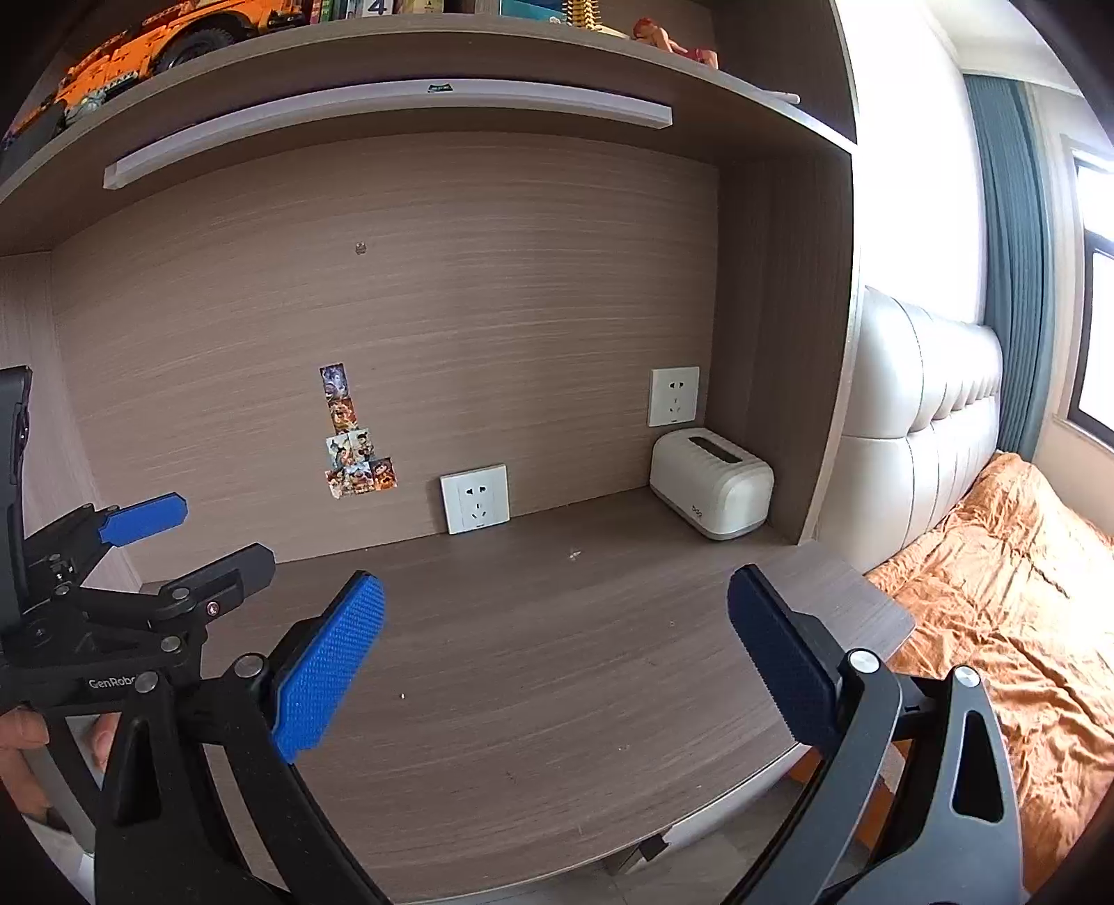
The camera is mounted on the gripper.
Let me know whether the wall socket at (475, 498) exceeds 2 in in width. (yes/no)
Yes.

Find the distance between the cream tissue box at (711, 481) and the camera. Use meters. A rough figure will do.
Approx. 0.50 m.

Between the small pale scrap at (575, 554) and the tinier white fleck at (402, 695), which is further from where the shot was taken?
The small pale scrap.

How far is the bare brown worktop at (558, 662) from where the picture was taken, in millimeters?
Approx. 364 mm.

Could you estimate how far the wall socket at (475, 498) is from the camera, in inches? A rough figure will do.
Approx. 21 in.

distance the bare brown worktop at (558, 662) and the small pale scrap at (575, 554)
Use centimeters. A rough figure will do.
Approx. 16 cm.

